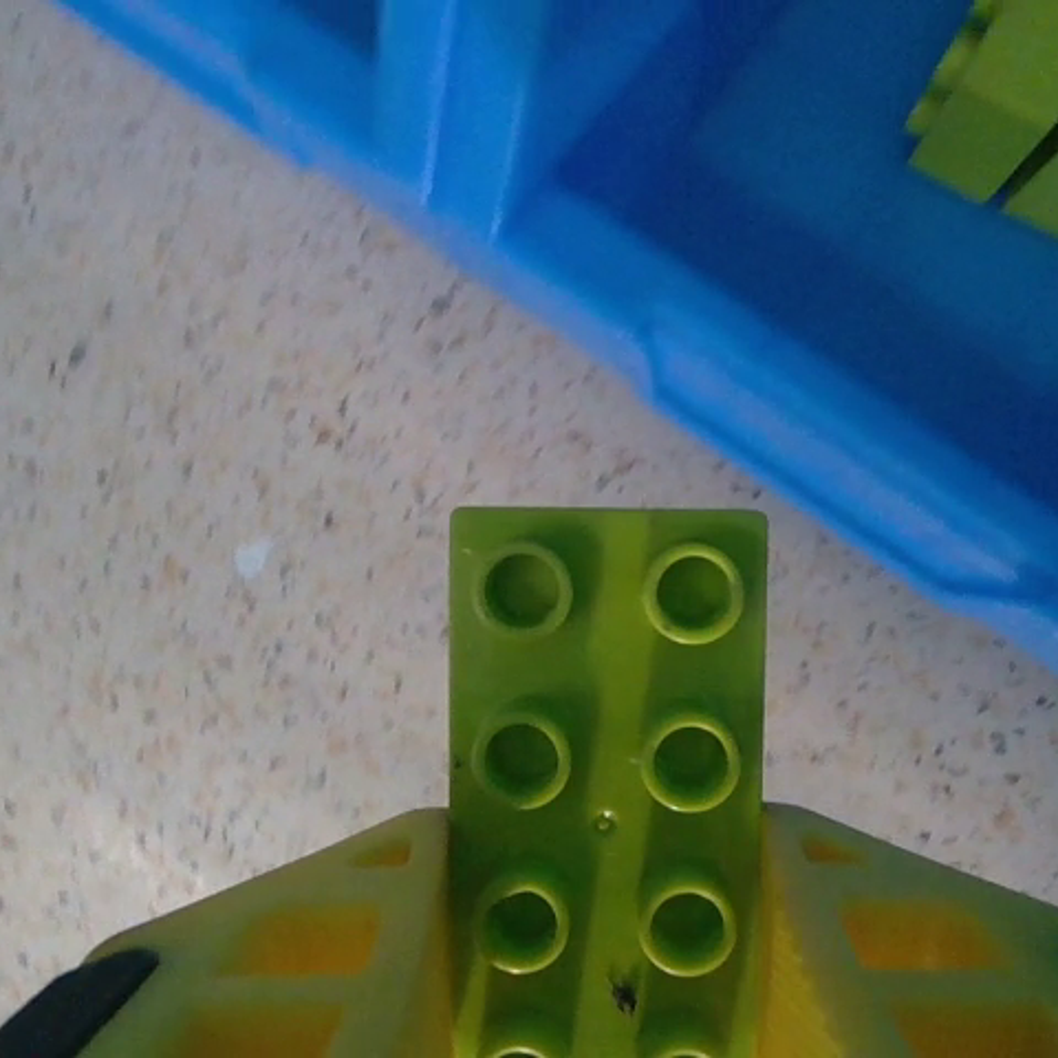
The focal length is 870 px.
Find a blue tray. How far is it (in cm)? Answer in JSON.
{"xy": [675, 175], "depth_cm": 19.0}
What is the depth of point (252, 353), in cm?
19.5
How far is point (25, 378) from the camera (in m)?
0.20
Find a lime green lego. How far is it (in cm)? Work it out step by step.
Location: (607, 629)
Edge pixels: (450, 783), (759, 783)
Apparent span = 759 − 450 = 309 px
Real span ≈ 3.0 cm
Depth = focal length × real span / apparent span = 870 × 3.0 / 309 = 8.4 cm
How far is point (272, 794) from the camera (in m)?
0.19
